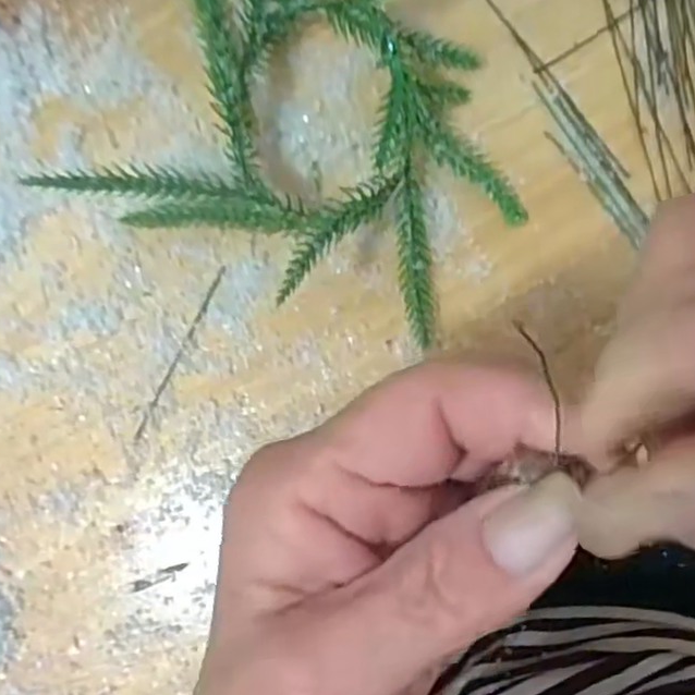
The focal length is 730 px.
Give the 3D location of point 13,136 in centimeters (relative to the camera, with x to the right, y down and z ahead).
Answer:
(-10.4, -6.4, 28.5)

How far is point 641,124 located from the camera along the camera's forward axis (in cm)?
25.2

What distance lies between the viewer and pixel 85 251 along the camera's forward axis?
0.919 feet

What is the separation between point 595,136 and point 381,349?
0.102 m

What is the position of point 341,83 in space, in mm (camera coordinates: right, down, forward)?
(3, -84, 269)

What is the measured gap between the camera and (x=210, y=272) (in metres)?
0.273

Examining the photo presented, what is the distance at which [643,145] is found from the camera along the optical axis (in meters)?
0.252

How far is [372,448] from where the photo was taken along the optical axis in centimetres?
14.1

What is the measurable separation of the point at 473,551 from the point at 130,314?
183 mm

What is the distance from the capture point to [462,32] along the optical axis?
0.859ft

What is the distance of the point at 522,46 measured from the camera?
0.850 feet

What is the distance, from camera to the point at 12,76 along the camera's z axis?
0.284m

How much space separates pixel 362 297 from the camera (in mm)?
265

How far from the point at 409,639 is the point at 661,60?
0.218 m

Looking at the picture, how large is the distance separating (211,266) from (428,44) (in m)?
0.102

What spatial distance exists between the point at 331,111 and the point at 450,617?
192 millimetres

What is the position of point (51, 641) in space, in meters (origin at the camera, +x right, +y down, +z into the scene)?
(-0.105, 0.111, 0.279)
